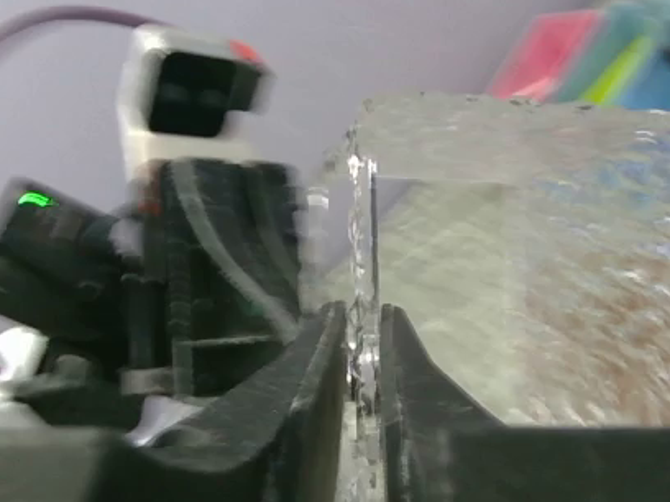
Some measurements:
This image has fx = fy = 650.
Along the camera's viewing axis, point column 421, row 223 is 0.729 meters out.
The depth of point column 25, row 250 is 0.290 meters.
In the real scene, point column 421, row 223 and point column 252, row 260 are separated by 0.496 meters, point to point.
